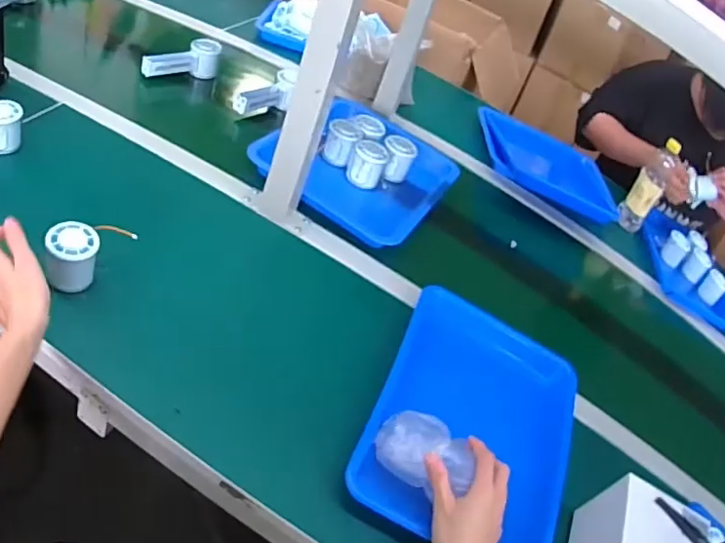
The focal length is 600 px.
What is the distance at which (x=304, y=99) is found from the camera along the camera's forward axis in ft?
2.255

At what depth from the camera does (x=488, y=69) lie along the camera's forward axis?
1.492 metres

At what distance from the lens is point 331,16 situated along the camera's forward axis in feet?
2.038

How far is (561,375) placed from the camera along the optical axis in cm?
77.6

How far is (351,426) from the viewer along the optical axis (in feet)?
2.060

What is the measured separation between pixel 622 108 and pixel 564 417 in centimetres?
100.2

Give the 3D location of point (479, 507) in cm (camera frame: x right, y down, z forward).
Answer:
(12.3, 21.6, 53.2)

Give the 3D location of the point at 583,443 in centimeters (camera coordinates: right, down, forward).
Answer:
(29.5, 20.9, 70.9)

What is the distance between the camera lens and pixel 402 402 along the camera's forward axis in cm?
64.2

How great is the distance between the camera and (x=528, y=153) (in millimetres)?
1195

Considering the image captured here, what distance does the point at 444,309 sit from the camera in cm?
78.4

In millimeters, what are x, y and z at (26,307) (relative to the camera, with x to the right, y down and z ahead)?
(-293, 34, 468)

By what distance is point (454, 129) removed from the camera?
4.054 feet
